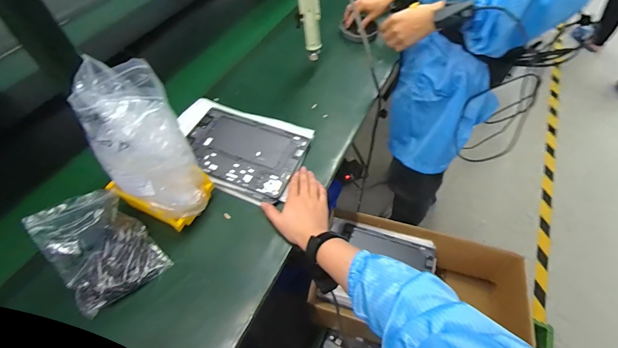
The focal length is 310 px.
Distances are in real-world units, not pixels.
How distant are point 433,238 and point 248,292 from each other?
1.965 feet

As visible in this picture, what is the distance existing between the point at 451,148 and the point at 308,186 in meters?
0.396

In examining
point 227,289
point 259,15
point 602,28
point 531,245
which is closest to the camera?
point 227,289

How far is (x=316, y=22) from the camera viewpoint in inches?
29.05

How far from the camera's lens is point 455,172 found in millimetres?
1438

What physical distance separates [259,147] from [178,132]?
21.1 cm

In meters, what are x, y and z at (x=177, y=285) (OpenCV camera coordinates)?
(-0.219, 0.185, 0.519)

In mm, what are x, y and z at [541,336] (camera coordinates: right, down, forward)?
(652, 458, 873)

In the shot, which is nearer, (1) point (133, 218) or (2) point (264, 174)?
(1) point (133, 218)

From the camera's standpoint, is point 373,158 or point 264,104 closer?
point 264,104

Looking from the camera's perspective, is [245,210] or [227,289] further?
[245,210]

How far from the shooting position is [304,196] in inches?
22.91

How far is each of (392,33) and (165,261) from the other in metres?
0.639

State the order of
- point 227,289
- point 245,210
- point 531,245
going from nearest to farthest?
point 227,289 → point 245,210 → point 531,245

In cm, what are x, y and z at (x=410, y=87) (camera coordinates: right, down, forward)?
(25.4, -21.7, 77.9)

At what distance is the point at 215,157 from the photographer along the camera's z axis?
2.153ft

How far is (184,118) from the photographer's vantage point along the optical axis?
0.714 metres

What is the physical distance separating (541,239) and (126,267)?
4.681ft

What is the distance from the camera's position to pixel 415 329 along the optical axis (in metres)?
0.338

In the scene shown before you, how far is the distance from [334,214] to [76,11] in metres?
1.135

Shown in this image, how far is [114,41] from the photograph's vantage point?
1.020 metres

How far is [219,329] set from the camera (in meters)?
0.475

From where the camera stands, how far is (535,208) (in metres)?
1.332
